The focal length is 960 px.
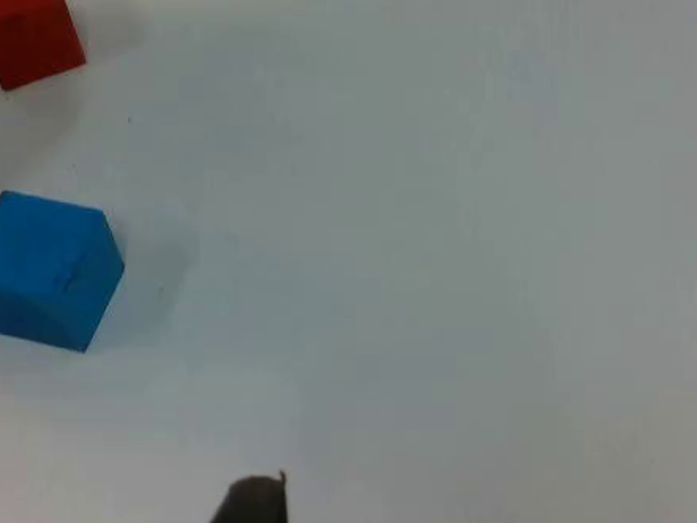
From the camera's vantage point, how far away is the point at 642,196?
1.589 feet

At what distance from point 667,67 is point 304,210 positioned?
21.7cm

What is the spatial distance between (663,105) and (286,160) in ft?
0.659

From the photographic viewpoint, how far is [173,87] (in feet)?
1.747

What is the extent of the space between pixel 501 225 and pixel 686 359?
0.106m

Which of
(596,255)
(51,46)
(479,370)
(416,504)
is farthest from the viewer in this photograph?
(51,46)

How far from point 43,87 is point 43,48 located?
23mm

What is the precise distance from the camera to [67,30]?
0.521 m

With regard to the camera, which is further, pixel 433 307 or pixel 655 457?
pixel 433 307

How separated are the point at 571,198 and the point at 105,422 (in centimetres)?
24.9

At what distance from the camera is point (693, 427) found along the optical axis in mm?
415

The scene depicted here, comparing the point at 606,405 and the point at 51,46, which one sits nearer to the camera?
the point at 606,405

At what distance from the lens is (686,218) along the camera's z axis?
0.476m

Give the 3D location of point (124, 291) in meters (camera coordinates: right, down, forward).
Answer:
(-0.107, 0.014, 0.459)

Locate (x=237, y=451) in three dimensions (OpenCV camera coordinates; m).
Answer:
(-0.048, 0.082, 0.413)

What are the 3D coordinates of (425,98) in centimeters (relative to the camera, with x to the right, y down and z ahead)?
(4.2, -8.8, 52.4)

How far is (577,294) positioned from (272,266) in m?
0.145

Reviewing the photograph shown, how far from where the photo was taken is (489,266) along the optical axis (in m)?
0.463

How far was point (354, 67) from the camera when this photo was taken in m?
0.539

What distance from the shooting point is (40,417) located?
423 millimetres

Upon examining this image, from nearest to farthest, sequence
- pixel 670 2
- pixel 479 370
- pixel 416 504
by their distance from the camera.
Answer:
1. pixel 416 504
2. pixel 479 370
3. pixel 670 2

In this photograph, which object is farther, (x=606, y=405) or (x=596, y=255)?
(x=596, y=255)

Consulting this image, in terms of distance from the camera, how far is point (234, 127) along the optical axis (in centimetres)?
51.6
